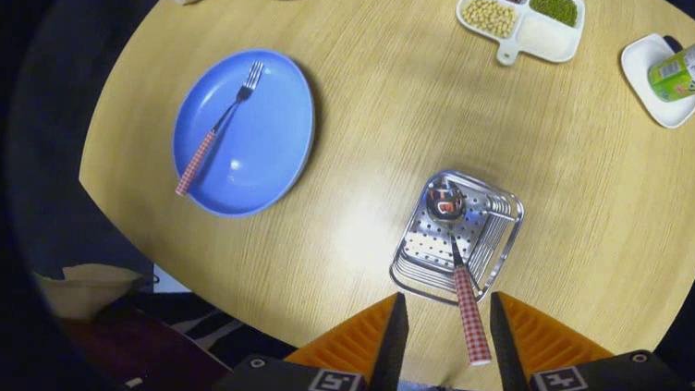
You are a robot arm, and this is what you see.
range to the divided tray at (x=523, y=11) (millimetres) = 247
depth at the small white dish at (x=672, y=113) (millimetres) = 200
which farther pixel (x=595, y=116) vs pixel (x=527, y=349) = pixel (x=595, y=116)
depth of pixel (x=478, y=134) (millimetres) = 279
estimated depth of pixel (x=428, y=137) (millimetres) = 292
